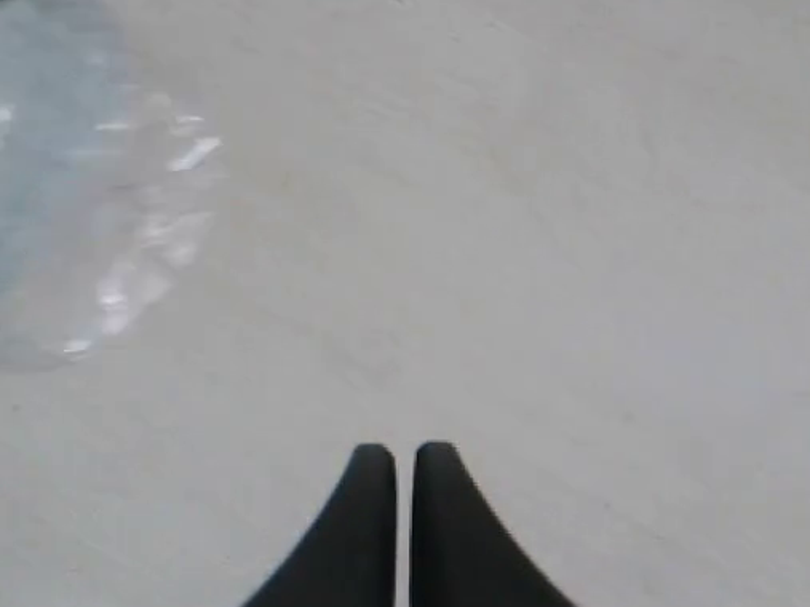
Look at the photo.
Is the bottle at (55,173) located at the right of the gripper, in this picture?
no
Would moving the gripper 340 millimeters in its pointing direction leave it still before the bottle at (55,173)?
no
